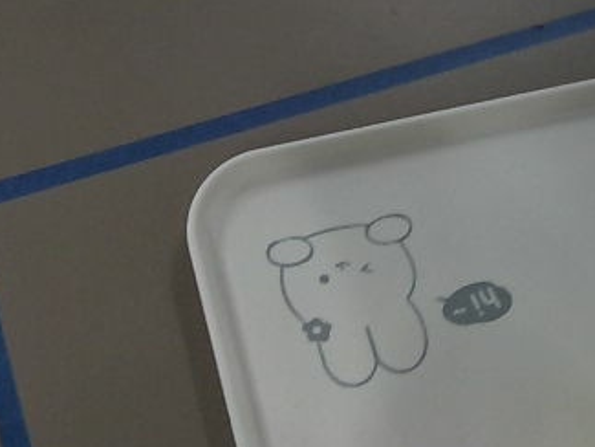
What's the distance to point (226, 301) from the camera position?
1: 32.6 cm
2: 46.8 cm
1
Kindly provide the distance between point (396, 361) and point (400, 158).
1: 8.5 cm
2: 2.2 cm
3: 4.3 cm
4: 1.1 cm
1
How far does the camera sit from point (160, 321)?
1: 32.5 cm
2: 58.0 cm
1
depth of point (114, 24)
1: 65.1 cm
2: 37.2 cm
2
What's the z-distance of point (400, 158) from the camera?
1: 35.5 cm
2: 53.0 cm
1
